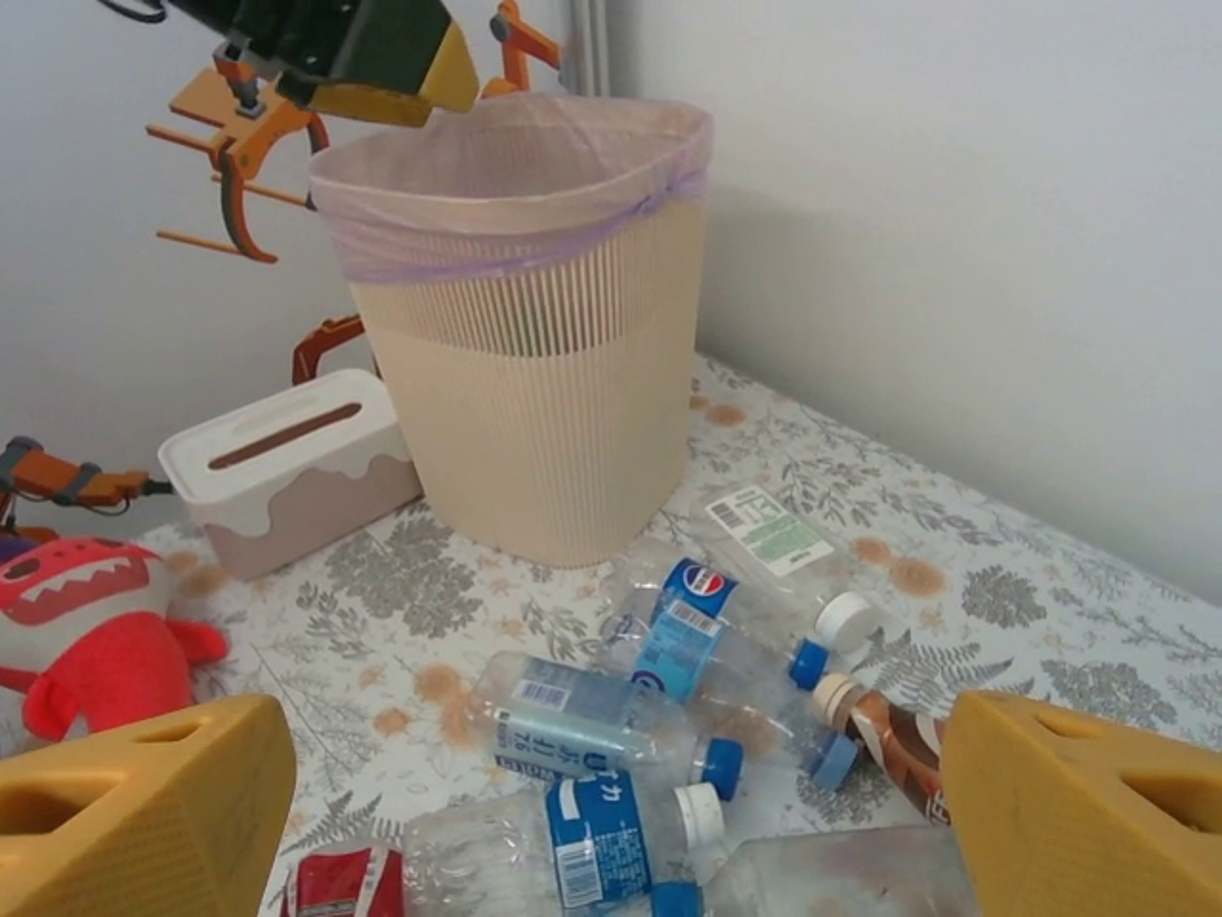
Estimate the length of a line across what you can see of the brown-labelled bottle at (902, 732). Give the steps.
Actual size ≈ 3.8 cm
Endpoints: (875, 762), (921, 713)
Size in pixels = √((921 − 875)² + (762 − 713)²) = 67 px
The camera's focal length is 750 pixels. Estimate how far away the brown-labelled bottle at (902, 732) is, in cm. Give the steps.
Depth = focal length × actual size / size in pixels = 750 × 3.8 / 67 = 42.5 cm
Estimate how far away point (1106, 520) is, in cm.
62.1
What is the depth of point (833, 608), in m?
0.50
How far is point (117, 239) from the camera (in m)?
0.63
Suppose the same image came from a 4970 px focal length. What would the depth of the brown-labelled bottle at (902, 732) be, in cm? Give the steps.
Depth = focal length × actual size / size in pixels = 4970 × 3.8 / 67 = 281.9 cm
